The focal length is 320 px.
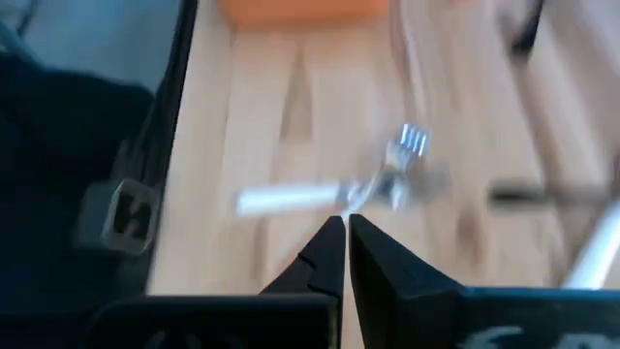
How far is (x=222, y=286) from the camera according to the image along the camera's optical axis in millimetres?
243

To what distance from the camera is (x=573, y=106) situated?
26.3 cm

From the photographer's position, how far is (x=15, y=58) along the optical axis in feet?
1.18

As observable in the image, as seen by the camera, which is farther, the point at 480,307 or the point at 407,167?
the point at 407,167

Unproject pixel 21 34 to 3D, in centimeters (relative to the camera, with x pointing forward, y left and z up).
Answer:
(38.4, 36.3, 17.3)

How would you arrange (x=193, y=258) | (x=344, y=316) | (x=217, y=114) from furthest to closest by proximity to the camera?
(x=217, y=114), (x=193, y=258), (x=344, y=316)

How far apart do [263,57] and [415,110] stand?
161 millimetres

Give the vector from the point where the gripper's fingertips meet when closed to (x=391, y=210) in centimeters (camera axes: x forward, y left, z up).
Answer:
(14.0, -4.9, -1.0)

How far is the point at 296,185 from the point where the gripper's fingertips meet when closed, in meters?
0.16

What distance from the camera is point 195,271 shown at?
9.81 inches

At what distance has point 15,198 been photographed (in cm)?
28.6

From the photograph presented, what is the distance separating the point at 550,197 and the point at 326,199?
171 mm

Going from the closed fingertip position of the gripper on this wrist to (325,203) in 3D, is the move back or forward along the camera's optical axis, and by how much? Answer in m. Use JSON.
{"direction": "forward", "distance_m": 0.146}

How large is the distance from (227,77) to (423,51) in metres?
0.20

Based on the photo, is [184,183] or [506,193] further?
[184,183]

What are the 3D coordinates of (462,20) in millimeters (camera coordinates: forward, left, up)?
(309, -145, 152)

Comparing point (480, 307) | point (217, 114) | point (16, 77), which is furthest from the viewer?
point (16, 77)

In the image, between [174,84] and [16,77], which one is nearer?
[174,84]

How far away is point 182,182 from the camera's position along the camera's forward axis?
280 mm

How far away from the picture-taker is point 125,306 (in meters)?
0.04

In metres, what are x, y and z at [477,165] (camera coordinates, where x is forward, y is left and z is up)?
(0.254, -0.131, 0.008)

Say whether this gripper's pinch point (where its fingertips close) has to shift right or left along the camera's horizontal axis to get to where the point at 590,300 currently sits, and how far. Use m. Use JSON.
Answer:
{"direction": "right", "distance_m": 0.020}

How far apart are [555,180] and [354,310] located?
0.18 m

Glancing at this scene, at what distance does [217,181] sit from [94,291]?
12.8cm

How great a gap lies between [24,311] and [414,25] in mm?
425

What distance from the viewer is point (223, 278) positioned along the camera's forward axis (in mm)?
245

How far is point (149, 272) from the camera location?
0.25 m
